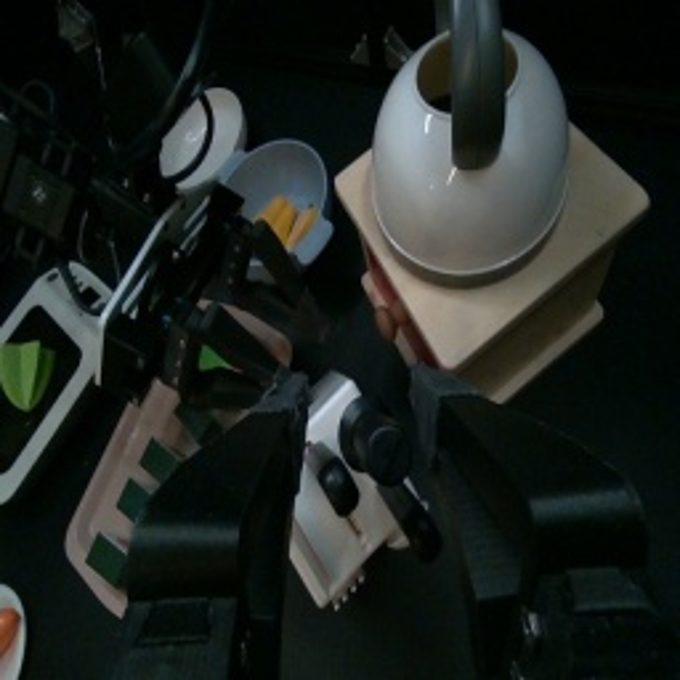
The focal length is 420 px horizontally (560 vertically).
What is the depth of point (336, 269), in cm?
42.6
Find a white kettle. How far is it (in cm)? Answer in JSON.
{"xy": [471, 139], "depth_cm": 19.5}
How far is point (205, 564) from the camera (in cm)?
7.1
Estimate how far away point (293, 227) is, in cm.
43.4
